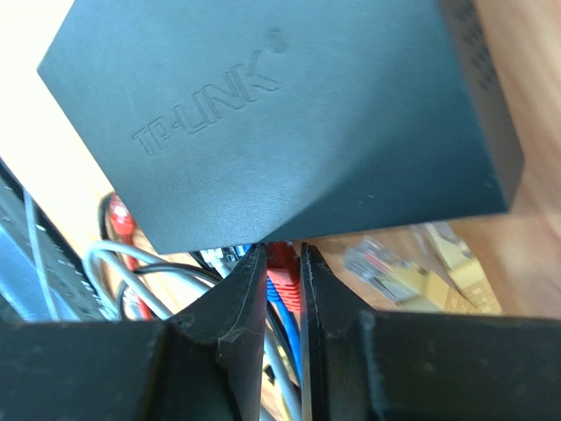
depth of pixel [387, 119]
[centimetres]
Looks like 8.2 centimetres.

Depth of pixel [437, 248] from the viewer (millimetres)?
Approximately 118 millimetres.

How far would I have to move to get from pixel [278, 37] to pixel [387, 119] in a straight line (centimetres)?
Approximately 3.2 centimetres.

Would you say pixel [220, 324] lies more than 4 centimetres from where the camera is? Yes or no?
Yes.

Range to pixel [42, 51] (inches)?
The camera is 7.9 inches from pixel [42, 51].

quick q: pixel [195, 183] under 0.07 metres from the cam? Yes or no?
No.

